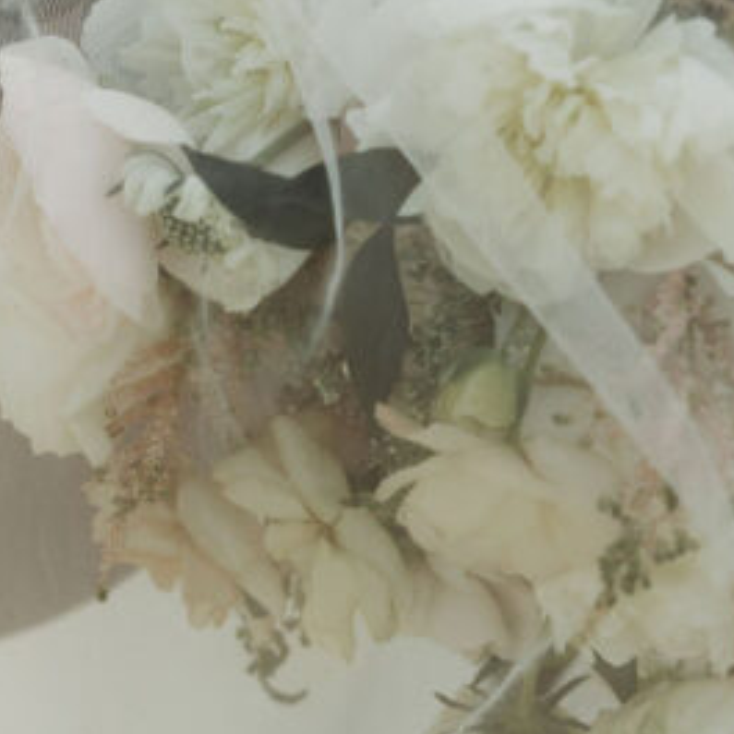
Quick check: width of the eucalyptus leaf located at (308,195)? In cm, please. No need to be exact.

2 centimetres.

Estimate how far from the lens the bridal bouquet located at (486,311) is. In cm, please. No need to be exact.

118 centimetres.

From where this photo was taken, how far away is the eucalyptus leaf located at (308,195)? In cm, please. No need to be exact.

118 centimetres.

